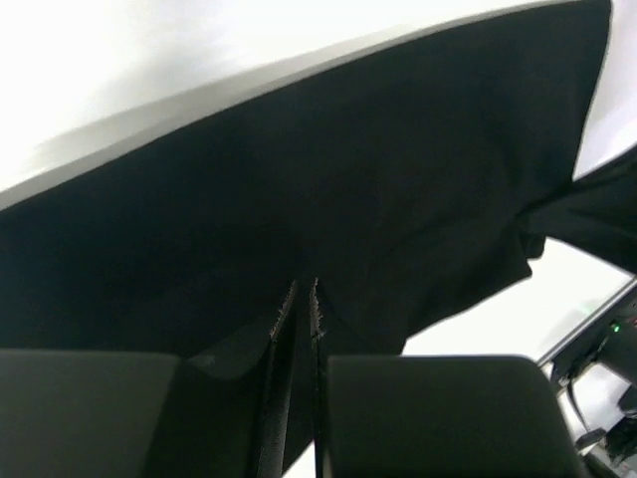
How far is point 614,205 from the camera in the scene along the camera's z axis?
21.5 cm

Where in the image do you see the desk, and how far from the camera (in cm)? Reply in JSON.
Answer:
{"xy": [150, 60], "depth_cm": 12.3}

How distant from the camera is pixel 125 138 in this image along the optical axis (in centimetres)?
12.9

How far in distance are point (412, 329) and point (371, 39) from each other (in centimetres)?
17.2

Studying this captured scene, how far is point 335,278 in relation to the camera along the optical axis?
19.9 centimetres

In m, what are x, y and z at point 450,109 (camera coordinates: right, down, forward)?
(0.066, -0.066, 0.194)

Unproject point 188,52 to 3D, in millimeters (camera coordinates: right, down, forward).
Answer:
(-43, -62, 127)

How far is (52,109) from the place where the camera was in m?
0.116

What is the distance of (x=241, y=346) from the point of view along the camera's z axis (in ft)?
0.279

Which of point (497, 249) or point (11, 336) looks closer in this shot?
point (11, 336)

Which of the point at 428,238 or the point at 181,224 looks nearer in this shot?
the point at 181,224

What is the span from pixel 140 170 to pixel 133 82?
0.094ft

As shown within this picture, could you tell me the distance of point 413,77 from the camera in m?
0.176

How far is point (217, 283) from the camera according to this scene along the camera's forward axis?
0.167 meters

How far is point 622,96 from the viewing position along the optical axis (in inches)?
10.86

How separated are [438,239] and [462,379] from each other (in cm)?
21.1

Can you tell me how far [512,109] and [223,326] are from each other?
0.189 meters

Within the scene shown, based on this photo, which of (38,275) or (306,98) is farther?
(306,98)
